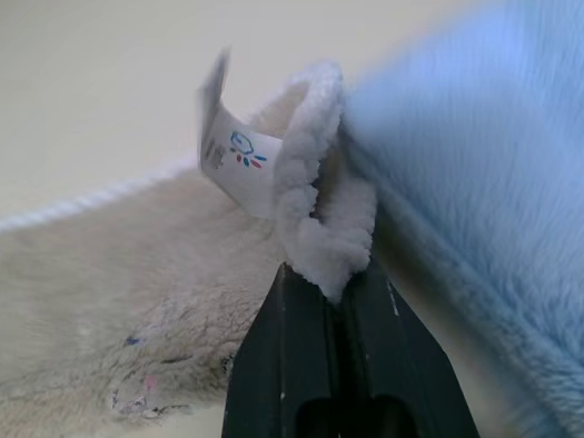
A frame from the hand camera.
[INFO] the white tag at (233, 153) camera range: 0.105 meters
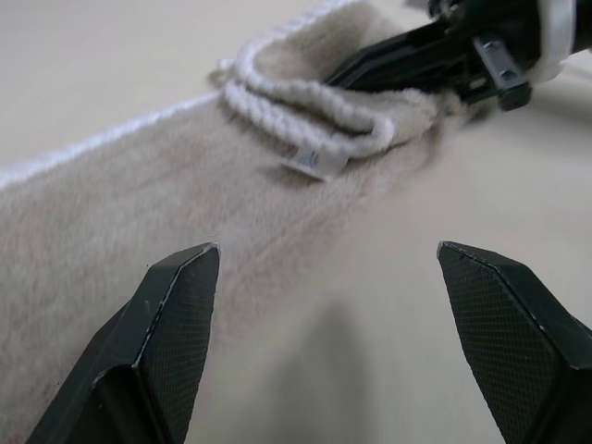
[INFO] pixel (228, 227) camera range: 0.143 meters
